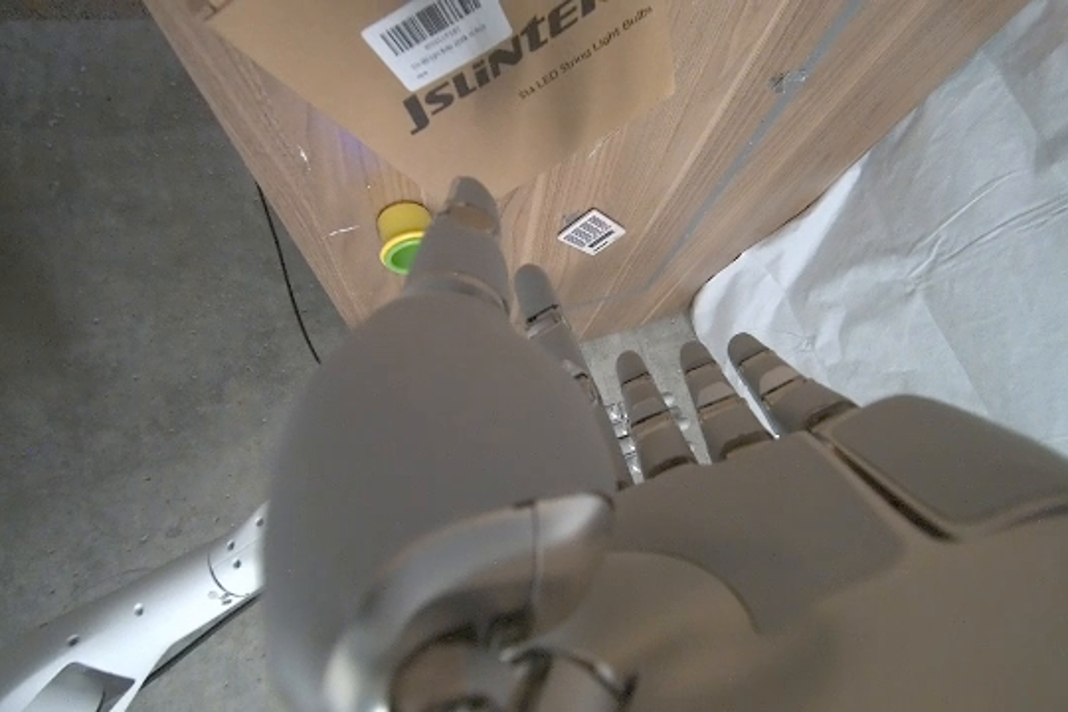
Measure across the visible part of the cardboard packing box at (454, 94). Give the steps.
True size ≈ 18.0 cm
Opposite edges: (297, 94), (669, 94)
Size in the image = 669 - 297 = 372 px
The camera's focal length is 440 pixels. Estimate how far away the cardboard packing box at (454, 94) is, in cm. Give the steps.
Depth = focal length × true size / size in the image = 440 × 18.0 / 372 = 21.3 cm
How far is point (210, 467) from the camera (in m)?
0.73
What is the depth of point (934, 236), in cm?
58.6
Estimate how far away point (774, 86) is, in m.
0.42
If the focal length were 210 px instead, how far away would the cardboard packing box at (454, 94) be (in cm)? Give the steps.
Depth = focal length × true size / size in the image = 210 × 18.0 / 372 = 10.2 cm
